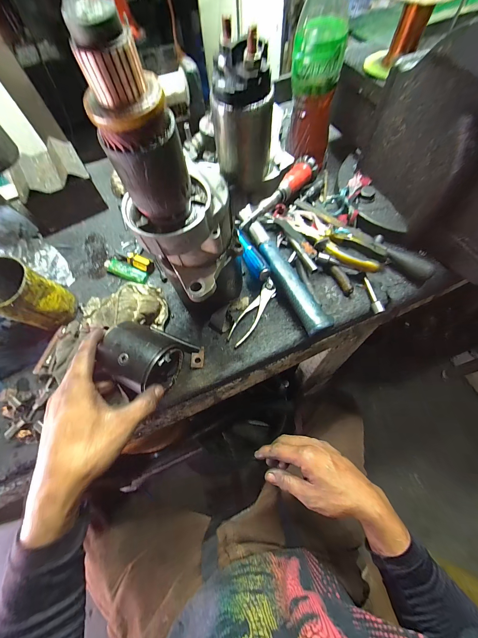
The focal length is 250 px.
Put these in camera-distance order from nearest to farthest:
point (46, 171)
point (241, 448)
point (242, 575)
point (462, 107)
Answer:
point (462, 107) < point (242, 575) < point (46, 171) < point (241, 448)

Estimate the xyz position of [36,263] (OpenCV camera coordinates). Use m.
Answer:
(-0.335, -0.093, 0.415)

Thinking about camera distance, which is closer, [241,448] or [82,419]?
[82,419]

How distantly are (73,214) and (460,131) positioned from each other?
0.61 m

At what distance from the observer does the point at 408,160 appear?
372 mm

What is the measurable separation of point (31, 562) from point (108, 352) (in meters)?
0.19

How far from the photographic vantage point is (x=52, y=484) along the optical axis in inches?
8.50

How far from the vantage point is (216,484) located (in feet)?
3.29

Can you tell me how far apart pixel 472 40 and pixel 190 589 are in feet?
2.56

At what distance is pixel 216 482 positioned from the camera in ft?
3.30

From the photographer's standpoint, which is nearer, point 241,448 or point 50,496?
point 50,496

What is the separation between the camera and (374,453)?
107.9cm

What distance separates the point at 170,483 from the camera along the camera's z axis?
1.00 meters

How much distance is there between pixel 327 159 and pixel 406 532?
65.8cm

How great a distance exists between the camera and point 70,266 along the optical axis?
0.46 metres

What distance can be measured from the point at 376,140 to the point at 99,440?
22.22 inches

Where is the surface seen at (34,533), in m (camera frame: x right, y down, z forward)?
(-0.173, 0.181, 0.211)

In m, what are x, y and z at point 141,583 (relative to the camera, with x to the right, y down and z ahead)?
(-0.167, 0.455, 0.430)

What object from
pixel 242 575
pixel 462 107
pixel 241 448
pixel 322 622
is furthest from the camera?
pixel 241 448

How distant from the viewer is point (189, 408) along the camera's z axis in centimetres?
39.5

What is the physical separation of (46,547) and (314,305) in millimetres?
381

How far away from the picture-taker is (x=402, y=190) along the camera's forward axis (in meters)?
0.40
